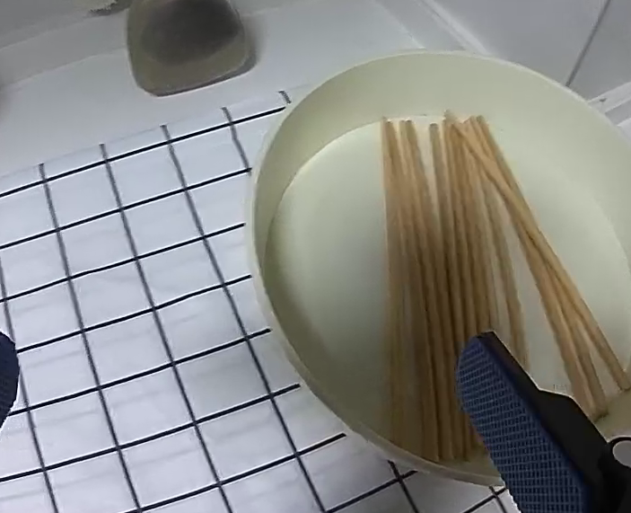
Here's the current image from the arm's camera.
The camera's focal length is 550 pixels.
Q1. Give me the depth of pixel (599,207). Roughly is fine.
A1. 387 mm.

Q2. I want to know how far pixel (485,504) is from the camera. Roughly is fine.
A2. 297 mm.

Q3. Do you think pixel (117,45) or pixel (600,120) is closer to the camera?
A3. Pixel (600,120).

